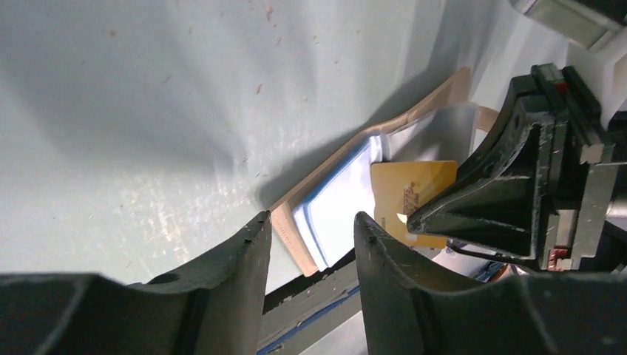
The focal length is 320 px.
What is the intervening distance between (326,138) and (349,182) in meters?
0.038

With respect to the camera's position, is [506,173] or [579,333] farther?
[506,173]

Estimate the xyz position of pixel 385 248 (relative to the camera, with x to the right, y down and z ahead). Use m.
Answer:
(0.022, 0.022, 0.098)

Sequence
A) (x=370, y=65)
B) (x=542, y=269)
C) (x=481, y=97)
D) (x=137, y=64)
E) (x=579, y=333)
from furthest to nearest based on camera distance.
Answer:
(x=481, y=97), (x=542, y=269), (x=370, y=65), (x=137, y=64), (x=579, y=333)

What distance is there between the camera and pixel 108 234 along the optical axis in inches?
4.97

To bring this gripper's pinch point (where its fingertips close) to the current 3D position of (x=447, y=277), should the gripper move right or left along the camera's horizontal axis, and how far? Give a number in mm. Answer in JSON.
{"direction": "right", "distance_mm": 32}

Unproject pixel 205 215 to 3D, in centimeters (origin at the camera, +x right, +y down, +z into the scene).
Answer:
(-5.3, 1.8, 15.2)

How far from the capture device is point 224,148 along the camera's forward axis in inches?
5.35

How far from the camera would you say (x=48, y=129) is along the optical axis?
0.095 meters

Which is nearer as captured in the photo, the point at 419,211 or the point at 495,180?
the point at 495,180

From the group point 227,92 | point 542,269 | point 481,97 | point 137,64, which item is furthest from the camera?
point 481,97

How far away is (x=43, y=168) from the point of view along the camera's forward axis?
10.0 centimetres

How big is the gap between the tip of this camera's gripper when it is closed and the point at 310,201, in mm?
35

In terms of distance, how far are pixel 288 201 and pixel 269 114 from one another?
0.185ft

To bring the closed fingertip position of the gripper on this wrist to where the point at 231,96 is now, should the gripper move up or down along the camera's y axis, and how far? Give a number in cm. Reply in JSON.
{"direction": "up", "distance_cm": 5.1}

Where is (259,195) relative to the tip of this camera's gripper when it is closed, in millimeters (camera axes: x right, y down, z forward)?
(-28, -10, 16)

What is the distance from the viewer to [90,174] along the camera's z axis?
10.9 cm

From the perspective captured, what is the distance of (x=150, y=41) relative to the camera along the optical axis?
9.7 centimetres

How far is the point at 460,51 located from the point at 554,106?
0.076 meters

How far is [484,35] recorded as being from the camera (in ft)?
0.674

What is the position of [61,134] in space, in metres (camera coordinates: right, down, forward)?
(-0.079, -0.013, 0.097)

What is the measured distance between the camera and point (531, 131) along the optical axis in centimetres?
15.1

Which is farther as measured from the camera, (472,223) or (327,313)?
(327,313)

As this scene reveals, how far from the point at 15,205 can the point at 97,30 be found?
6.3 cm

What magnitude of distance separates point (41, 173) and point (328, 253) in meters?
0.173

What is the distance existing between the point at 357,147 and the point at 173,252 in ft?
0.371

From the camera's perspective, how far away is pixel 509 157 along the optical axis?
0.161 metres
